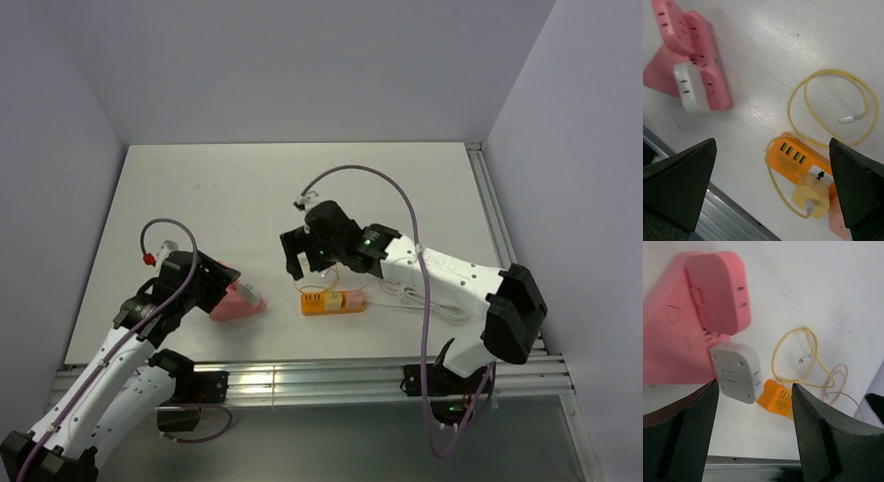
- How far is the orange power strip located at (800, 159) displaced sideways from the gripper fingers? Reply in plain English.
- That's 0.036 m right.
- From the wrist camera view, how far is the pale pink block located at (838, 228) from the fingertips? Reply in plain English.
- Around 0.152 m to the pale pink block located at (838, 228).
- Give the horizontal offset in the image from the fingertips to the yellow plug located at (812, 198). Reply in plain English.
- Just about 0.045 m right.
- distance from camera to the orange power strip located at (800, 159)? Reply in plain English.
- Estimated at 0.272 m.
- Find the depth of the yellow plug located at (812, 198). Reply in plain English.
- Looks like 0.231 m.
